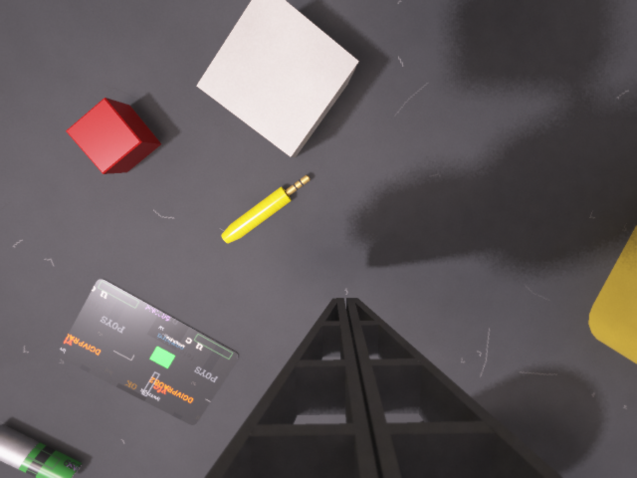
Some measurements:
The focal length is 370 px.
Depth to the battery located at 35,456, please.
8.1 inches
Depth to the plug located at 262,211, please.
7.1 inches
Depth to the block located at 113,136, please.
6.3 inches
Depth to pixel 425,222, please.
7.6 inches
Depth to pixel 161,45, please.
6.8 inches
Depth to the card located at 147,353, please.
8.1 inches
